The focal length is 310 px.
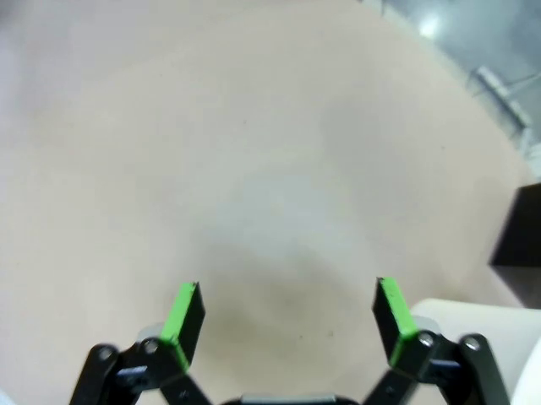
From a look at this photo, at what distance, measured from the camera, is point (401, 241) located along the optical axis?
27.3 centimetres

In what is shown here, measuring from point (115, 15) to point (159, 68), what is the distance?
0.101 m

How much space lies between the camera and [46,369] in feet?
0.712

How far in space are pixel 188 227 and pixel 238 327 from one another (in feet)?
0.313

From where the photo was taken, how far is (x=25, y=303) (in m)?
0.222

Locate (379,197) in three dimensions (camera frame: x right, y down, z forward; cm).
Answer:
(10.1, -1.1, 27.4)

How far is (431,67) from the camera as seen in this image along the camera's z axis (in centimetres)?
30.0

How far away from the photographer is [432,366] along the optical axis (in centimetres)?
8.1

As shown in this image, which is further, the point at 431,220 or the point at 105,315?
the point at 431,220

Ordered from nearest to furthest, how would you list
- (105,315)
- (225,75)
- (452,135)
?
(105,315)
(225,75)
(452,135)

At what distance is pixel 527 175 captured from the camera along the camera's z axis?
1.013 ft

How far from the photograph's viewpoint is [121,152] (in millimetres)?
248

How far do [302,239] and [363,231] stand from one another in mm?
57

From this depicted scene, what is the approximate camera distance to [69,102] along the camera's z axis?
24.5 cm

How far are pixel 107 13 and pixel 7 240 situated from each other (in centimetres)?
26.4

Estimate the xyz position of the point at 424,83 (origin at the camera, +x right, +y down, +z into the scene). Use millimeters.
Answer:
(173, -142, 295)

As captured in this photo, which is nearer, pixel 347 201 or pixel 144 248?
pixel 144 248

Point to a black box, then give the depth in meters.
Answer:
[517, 237], 0.258 meters
